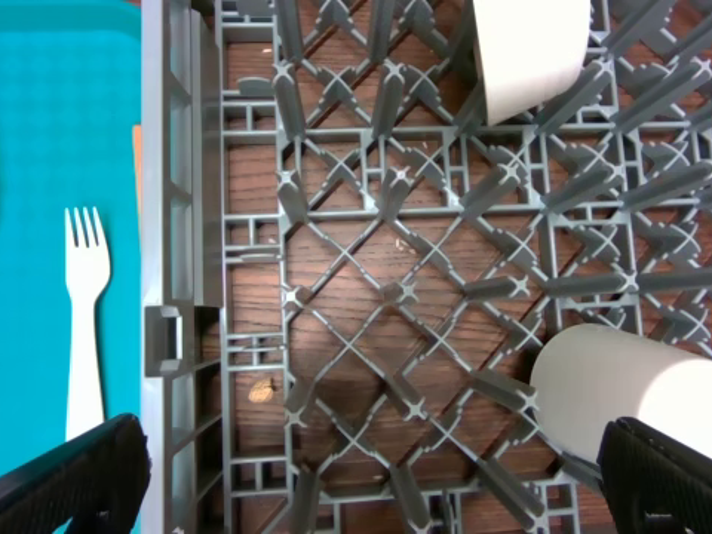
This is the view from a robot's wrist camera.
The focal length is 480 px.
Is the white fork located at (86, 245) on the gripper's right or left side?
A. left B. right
A.
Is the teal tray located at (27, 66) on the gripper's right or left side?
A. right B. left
B.
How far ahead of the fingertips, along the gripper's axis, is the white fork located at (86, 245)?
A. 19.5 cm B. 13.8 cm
A.
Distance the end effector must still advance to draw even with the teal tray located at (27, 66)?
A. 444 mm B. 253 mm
B.
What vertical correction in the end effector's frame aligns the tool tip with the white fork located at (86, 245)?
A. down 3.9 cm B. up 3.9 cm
A.
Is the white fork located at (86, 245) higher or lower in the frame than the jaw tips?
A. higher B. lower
A.
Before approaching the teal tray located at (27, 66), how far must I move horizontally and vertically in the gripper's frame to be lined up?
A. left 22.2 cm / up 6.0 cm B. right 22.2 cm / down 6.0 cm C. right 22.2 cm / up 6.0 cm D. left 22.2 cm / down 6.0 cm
A.
